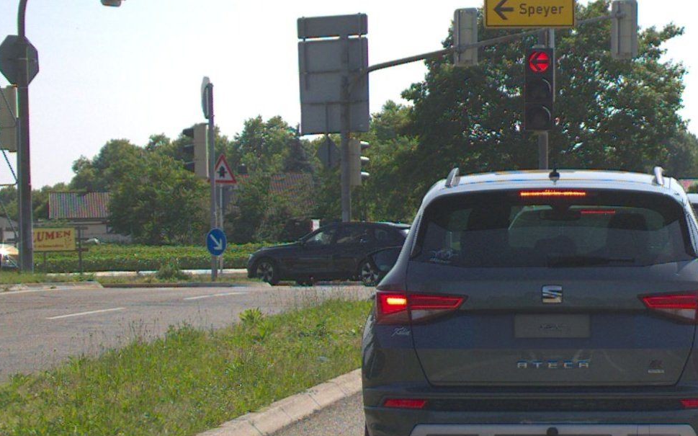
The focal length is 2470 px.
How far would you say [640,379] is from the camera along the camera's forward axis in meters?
10.7

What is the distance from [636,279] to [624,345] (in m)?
0.32

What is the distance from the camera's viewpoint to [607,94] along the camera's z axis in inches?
2914

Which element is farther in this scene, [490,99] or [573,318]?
[490,99]

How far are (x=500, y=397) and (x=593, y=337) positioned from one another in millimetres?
497

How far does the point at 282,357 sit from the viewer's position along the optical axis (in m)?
20.0

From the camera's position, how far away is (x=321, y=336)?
74.0 ft

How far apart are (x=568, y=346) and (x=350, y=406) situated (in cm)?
639

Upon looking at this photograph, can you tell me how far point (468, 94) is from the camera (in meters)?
74.2

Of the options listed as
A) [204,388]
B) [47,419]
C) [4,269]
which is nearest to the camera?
[47,419]

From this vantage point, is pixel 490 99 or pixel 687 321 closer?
pixel 687 321

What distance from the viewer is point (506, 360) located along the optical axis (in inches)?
426

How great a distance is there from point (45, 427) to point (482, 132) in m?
61.7

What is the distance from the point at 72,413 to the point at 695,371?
5.01 meters

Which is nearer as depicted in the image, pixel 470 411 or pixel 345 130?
pixel 470 411

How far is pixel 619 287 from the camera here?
35.5ft

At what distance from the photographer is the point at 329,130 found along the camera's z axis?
60271 millimetres

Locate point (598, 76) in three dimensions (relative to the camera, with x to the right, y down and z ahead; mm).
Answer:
(7524, -4218, 74021)

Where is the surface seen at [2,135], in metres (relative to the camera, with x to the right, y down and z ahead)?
(-5.77, -1.37, 41.37)

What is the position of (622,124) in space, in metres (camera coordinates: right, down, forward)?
(8.34, -2.83, 74.91)

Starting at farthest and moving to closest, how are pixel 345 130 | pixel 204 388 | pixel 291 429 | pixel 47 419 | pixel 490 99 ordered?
pixel 490 99 → pixel 345 130 → pixel 204 388 → pixel 291 429 → pixel 47 419

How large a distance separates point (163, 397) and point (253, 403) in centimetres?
90

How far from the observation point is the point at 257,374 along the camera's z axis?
18012mm
